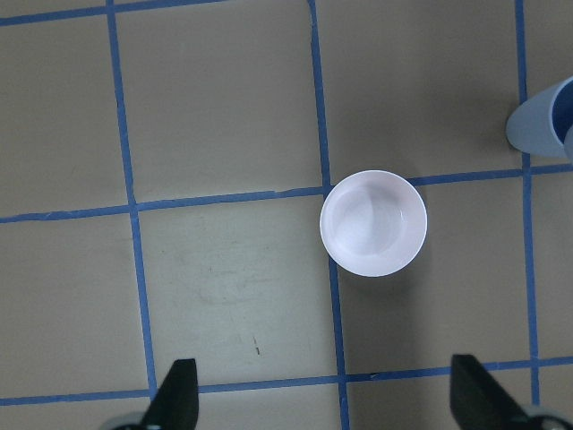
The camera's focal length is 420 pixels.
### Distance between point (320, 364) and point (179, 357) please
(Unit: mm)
Estimated: 183 mm.

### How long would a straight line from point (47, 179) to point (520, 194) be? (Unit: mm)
578 mm or so.

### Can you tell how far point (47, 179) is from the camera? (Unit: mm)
I'd say 513 mm.

